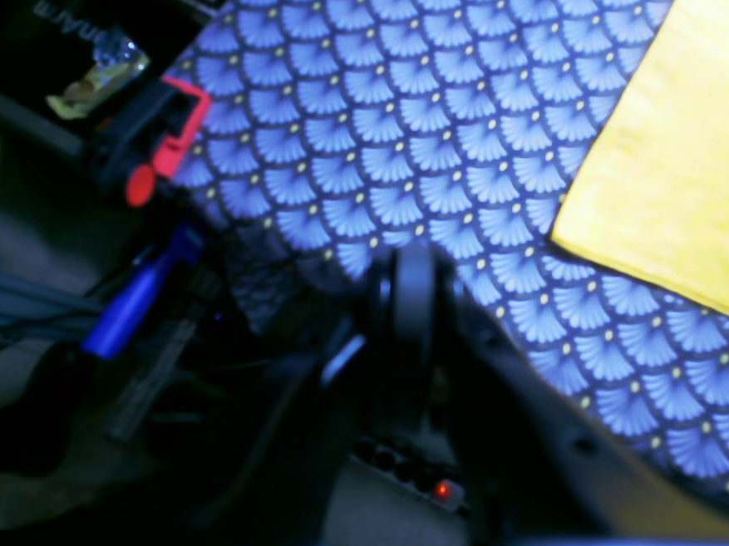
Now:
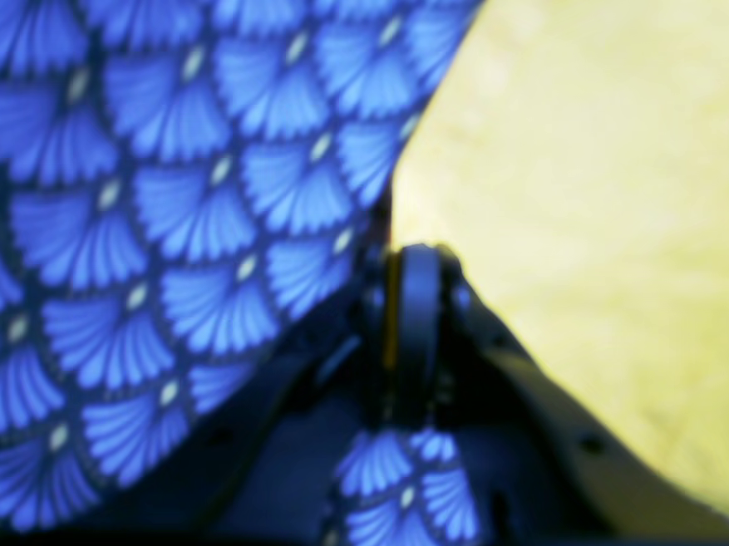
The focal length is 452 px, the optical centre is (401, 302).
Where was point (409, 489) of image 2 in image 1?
[608, 329]
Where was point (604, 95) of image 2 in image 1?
[706, 122]
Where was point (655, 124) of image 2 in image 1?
out of view
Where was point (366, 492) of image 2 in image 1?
[582, 327]
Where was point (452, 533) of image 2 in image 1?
[637, 360]
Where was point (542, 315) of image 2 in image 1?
[681, 237]
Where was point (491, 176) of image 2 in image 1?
[642, 164]
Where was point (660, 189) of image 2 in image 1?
out of view
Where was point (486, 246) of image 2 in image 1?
[643, 199]
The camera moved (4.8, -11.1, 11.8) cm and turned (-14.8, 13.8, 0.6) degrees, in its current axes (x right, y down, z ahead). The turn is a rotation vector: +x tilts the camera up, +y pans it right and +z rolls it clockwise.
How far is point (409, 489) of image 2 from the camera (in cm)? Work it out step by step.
Same point in image 1: (608, 329)
Lens distortion: small
With the camera's turn undone = (608, 329) rotated by (14.8, -13.8, -0.6) degrees = (489, 211)
Shift in y = 211 - 489 = -278 px
Pixels from centre = 211 - 302 = -91 px
Depth = (focal length × move down - pixels from centre × move ahead) / shift = (452 × (-11.1) - (-91) × 11.8) / (-278) = (-5017.2 - (-1073.8)) / (-278) = -3943.4 / (-278) = 14.2 cm
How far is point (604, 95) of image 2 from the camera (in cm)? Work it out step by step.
Same point in image 1: (706, 122)
Lens distortion: small
With the camera's turn undone = (706, 122) rotated by (14.8, -13.8, -0.6) degrees = (595, 0)
Shift in y = 0 - 95 = -95 px
Pixels from centre = 0 - 302 = -302 px
Depth = (focal length × move down - pixels from centre × move ahead) / shift = (452 × (-11.1) - (-302) × 11.8) / (-95) = (-5017.2 - (-3563.6)) / (-95) = -1453.6 / (-95) = 15.3 cm
